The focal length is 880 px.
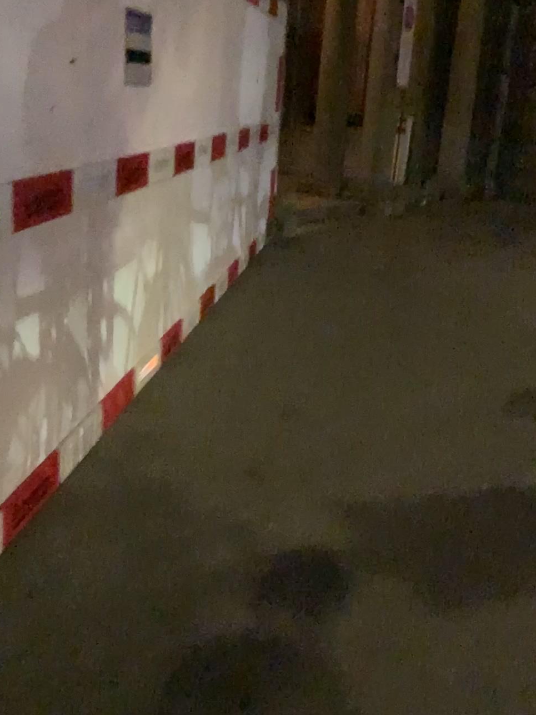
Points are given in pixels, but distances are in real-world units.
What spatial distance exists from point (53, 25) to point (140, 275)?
1.50 m

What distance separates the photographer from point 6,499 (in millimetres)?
2838

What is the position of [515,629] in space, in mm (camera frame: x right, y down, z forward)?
(716, 786, 2540)

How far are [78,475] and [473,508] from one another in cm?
149

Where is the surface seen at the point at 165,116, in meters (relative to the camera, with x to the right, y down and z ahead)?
(-0.50, -1.16, 4.28)

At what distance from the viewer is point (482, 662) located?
7.79ft

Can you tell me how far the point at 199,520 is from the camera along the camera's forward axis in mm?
3020

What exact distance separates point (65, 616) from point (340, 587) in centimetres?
82

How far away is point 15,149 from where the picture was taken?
2.45 metres

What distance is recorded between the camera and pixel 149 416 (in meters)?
3.89

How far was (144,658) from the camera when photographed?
228cm

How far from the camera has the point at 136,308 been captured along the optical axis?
13.7 ft

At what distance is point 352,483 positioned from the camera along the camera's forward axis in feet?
11.2

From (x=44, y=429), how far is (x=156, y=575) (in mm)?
777

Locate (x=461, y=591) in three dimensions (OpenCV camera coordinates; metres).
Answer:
(0.60, 0.73, 2.72)

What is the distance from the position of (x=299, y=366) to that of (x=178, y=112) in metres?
1.45

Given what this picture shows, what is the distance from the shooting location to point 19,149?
99.5 inches
